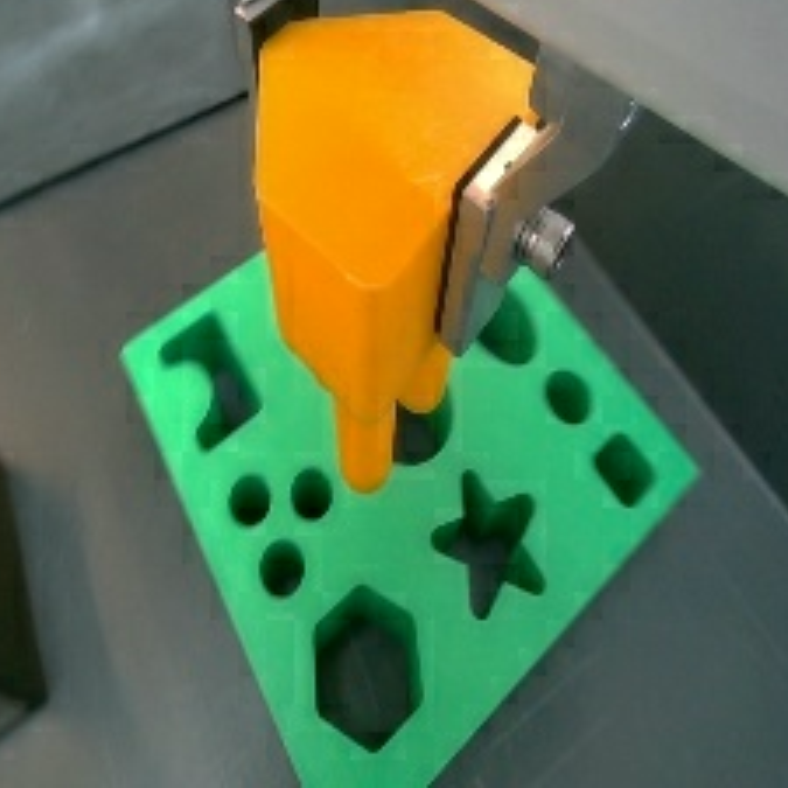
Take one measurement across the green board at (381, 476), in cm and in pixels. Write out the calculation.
True size ≈ 22.9 cm
Edges: (228, 605), (572, 318)
Apparent size = √((572 − 228)² + (605 − 318)²) = 448 px
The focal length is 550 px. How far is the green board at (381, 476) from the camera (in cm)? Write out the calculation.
Depth = focal length × true size ÷ apparent size = 550 × 22.9 ÷ 448 = 28.1 cm
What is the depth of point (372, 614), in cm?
29.0
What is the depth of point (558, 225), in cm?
10.9
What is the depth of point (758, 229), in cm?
29.8
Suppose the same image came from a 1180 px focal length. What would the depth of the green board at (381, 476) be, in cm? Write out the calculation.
Depth = focal length × true size ÷ apparent size = 1180 × 22.9 ÷ 448 = 60.3 cm
